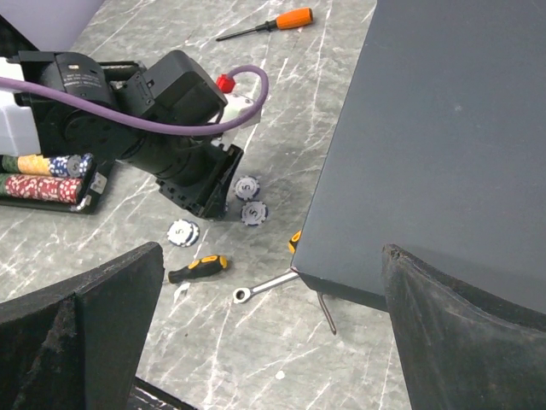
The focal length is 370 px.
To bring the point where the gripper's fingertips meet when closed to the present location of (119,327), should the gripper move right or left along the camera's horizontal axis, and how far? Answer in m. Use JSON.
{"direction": "left", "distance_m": 0.045}

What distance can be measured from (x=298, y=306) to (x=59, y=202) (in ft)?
1.384

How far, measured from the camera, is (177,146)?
1.292ft

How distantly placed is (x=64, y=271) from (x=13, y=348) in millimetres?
586

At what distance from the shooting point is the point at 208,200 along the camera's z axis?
46.0cm

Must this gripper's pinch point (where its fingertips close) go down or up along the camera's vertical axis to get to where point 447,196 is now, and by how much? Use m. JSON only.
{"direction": "up", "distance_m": 0.022}

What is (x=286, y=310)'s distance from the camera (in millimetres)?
469

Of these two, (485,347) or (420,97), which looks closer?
(485,347)

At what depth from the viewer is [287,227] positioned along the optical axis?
0.514 m

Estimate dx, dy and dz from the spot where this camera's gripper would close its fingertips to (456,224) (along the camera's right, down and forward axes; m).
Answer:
(0.080, -0.010, 0.006)

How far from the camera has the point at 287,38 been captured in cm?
66.2

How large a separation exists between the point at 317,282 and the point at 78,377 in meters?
0.105

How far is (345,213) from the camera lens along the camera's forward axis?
170 millimetres

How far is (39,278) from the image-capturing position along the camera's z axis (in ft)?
1.929

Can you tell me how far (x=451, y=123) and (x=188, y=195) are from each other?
0.337 m

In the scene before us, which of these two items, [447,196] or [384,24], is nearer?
[447,196]

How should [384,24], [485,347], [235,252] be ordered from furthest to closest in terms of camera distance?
[235,252] → [384,24] → [485,347]

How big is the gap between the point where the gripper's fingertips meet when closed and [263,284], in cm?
34.8

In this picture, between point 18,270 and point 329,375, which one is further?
point 18,270

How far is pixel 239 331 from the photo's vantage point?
47.3 centimetres

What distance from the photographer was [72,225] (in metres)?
0.612

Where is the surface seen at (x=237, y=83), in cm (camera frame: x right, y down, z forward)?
(-6.1, -21.2, 64.7)

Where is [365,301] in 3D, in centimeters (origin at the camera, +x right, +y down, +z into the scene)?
(4.4, 4.5, 17.4)

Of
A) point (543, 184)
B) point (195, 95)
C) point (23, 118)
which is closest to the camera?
point (543, 184)

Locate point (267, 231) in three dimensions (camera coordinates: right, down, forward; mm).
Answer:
(-7, 36, 520)

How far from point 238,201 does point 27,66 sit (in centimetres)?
31.1

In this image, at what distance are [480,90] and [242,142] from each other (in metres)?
0.444
